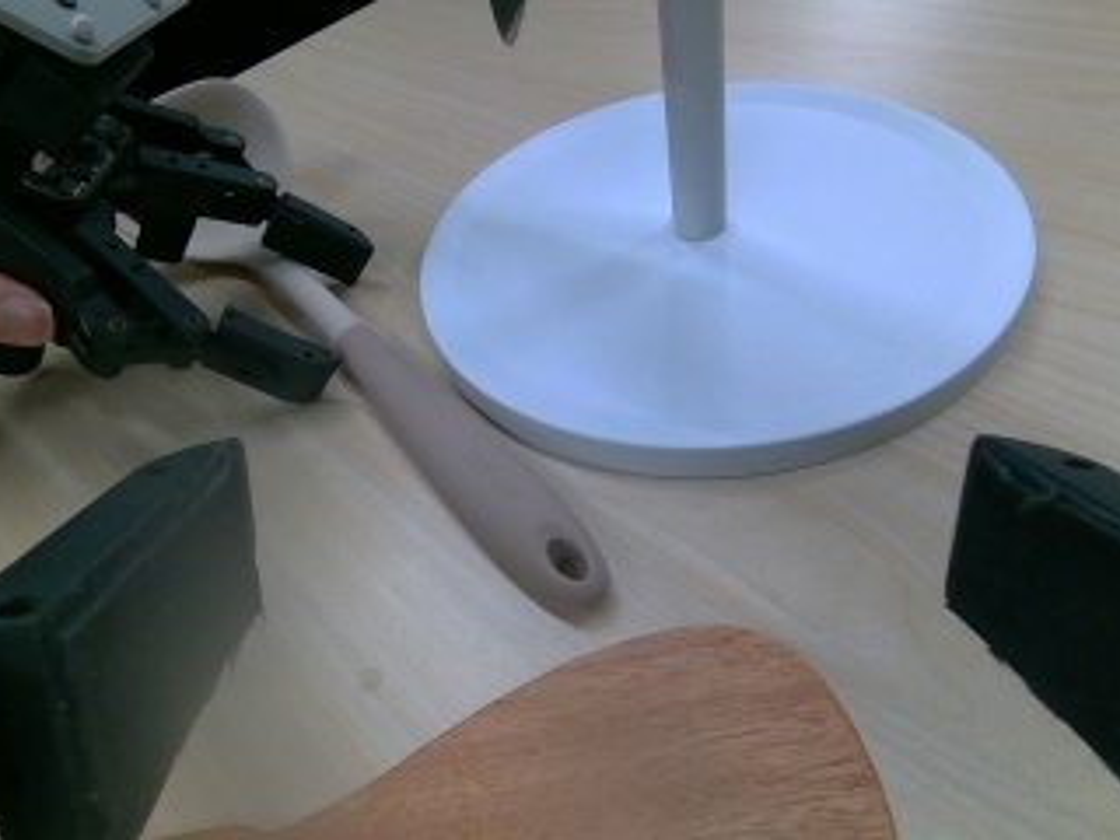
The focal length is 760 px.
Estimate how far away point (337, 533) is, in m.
0.23
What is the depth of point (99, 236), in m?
0.24
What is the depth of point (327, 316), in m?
0.28
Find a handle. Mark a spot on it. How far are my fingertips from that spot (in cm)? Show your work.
Where the fingertips would meet: at (591, 463), depth ≈ 11.2 cm
Handle: at (523, 526), depth ≈ 19.9 cm
Ahead = object depth − fingertip depth = 19.9 − 11.2 = 8.7 cm
Right of the fingertips ≈ -1.1 cm
Down from the fingertips ≈ 2.2 cm
Total distance = √(ahead² + right² + down²) = √(8.7² + (-1.1)² + 2.2²) = 9.0 cm
